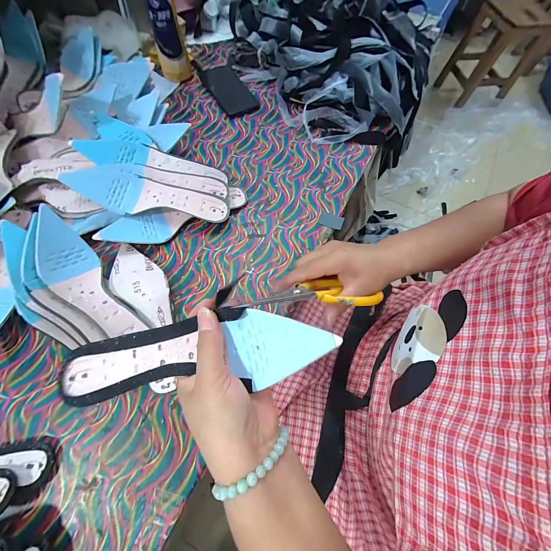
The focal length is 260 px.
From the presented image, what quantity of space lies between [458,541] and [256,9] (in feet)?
3.24

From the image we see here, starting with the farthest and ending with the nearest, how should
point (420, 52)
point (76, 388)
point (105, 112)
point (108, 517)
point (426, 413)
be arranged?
point (420, 52), point (105, 112), point (108, 517), point (76, 388), point (426, 413)

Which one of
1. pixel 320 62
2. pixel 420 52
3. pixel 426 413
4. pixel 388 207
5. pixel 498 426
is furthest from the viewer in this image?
pixel 388 207

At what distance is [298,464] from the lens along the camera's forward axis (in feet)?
0.68

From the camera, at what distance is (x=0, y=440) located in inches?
11.83

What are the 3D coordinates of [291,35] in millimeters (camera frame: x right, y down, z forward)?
(33, -510, 548)

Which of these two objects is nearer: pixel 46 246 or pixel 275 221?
pixel 46 246

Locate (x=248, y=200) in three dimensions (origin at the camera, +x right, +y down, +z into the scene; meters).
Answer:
(-0.049, -0.133, 0.459)

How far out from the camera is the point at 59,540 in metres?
0.27

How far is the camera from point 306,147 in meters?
0.53

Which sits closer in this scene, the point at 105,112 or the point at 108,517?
the point at 108,517

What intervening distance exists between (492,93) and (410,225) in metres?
1.20

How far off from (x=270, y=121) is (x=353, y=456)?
62.2cm

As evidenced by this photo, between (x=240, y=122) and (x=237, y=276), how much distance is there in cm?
36.1

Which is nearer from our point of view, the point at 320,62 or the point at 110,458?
the point at 110,458

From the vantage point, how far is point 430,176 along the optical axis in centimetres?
144.7

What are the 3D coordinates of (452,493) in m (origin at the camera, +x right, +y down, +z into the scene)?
(0.105, 0.129, 0.153)

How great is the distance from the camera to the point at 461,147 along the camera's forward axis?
1.57 metres

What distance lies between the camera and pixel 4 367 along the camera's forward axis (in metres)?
0.34

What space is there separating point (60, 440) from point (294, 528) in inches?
11.62

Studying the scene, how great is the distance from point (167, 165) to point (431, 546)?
0.54 m

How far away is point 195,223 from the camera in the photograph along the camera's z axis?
438mm

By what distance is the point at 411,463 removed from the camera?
182 mm
